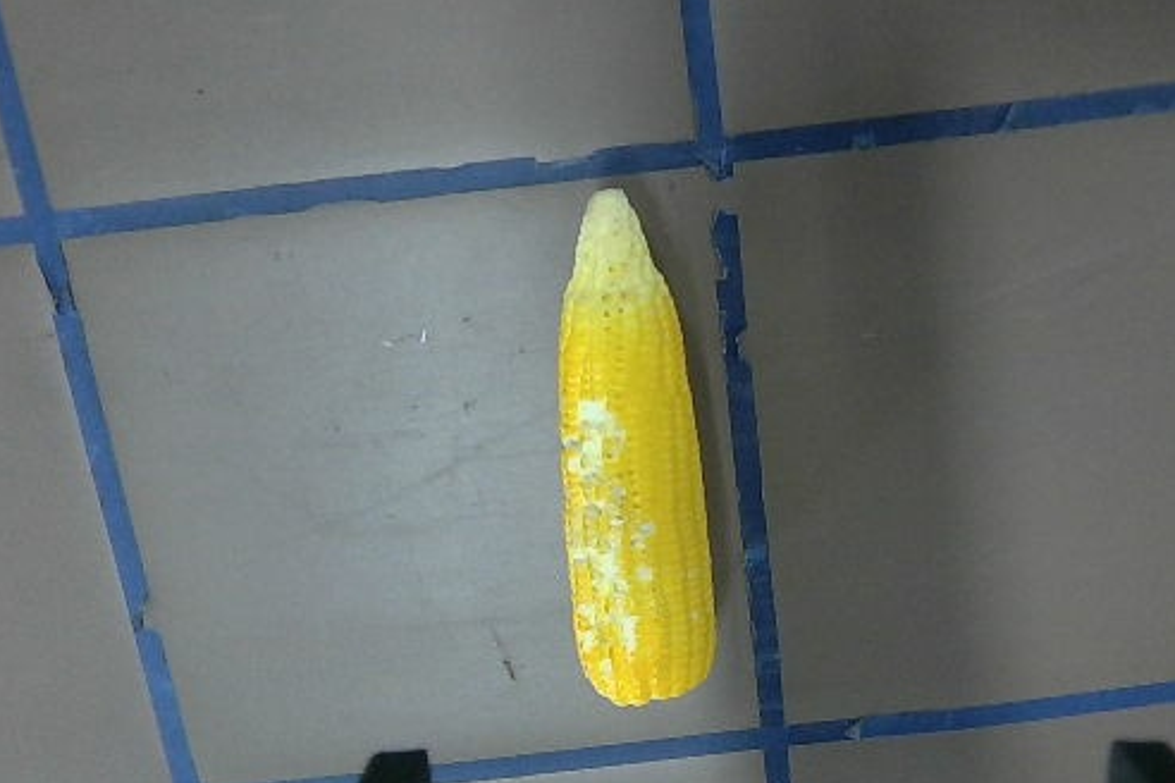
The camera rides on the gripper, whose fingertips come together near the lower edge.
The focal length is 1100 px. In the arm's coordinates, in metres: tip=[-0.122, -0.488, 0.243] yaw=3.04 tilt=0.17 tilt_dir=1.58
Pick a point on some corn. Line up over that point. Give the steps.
Corn: at (634, 492)
Spot straight below the gripper: (695, 341)
Offset right in the image ≈ -0.024 m
Offset up in the image ≈ -0.043 m
Image right, in the arm's axes = (cos(yaw), sin(yaw)) = (cos(3.04), sin(3.04)) = (-0.995, 0.101)
Image up, in the arm's axes = (-sin(yaw), cos(yaw)) = (-0.101, -0.995)
Move = offset right × image right + offset up × image up = -0.024 × (-0.995, 0.101) + (-0.043) × (-0.101, -0.995) = (0.028, 0.040) m
New position = tip + move = (-0.122, -0.488) + (0.028, 0.040) = (-0.094, -0.448) m
Distance to move = √(0.028² + 0.040²) = 0.049 m
Lined up to begin with (within 0.02 m)? 0.049 ≥ 0.02, so no
